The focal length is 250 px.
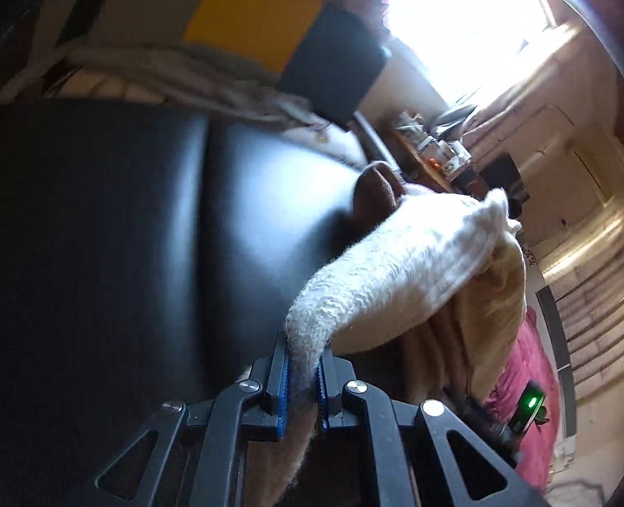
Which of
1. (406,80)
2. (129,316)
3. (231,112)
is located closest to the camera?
(129,316)

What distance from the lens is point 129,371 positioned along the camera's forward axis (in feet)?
0.419

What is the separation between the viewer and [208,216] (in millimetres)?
246

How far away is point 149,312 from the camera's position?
6.34 inches

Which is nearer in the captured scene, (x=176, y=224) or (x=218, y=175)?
(x=176, y=224)

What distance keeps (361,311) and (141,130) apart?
1.136 feet

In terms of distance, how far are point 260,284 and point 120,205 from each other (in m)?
0.165

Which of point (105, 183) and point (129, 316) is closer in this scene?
point (129, 316)

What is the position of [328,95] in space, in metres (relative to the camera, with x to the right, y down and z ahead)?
(0.071, -0.637, 0.862)

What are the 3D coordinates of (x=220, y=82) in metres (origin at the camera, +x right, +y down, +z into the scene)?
(-0.261, -0.511, 0.576)

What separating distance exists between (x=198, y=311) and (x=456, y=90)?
1924 mm

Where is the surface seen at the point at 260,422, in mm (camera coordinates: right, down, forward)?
(-15, 51, 63)

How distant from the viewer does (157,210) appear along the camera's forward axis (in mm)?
212

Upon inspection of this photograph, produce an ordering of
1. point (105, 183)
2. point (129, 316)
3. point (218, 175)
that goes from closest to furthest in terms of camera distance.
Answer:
point (129, 316) < point (105, 183) < point (218, 175)

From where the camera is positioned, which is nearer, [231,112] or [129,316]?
[129,316]

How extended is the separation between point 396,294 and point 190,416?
0.383 ft

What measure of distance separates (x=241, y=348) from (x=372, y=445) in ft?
0.528

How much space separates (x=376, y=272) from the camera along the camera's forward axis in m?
0.132

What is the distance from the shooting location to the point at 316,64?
29.76 inches

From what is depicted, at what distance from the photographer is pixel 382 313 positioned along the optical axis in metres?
0.131

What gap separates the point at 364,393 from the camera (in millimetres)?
72

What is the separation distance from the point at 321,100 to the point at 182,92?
0.560 metres

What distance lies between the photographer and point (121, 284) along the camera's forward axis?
6.18 inches
